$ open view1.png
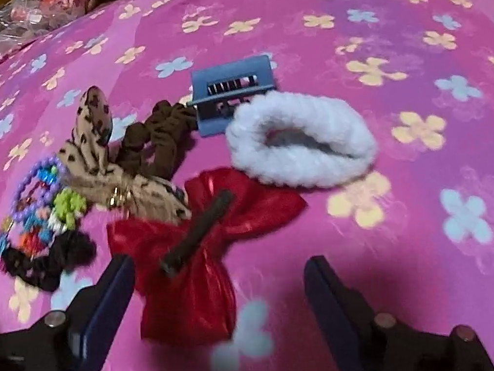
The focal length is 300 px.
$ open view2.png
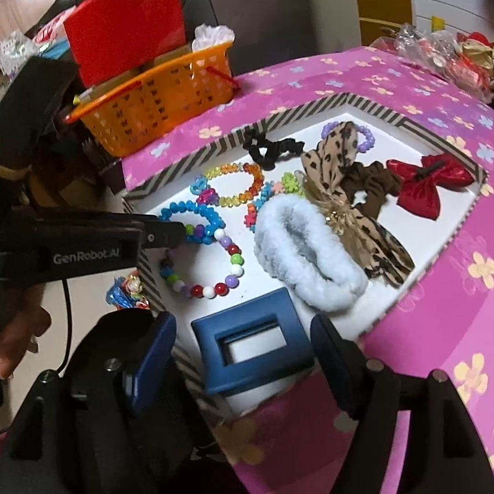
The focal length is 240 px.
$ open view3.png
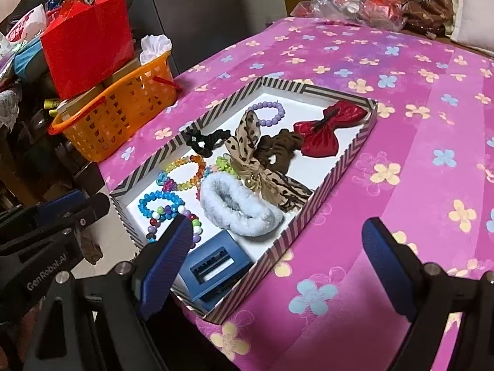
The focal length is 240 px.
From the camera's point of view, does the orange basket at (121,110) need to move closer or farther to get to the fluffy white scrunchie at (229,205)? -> closer
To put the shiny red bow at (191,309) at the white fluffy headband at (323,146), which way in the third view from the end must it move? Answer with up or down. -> up
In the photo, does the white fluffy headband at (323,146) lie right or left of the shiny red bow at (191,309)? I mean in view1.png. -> right
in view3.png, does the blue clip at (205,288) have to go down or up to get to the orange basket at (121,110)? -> up
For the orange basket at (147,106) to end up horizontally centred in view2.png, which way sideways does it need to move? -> right
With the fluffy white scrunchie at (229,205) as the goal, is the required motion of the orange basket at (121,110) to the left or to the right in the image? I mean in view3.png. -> right
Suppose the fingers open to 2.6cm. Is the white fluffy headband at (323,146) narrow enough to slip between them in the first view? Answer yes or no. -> no
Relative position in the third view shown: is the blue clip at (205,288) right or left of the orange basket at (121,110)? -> right
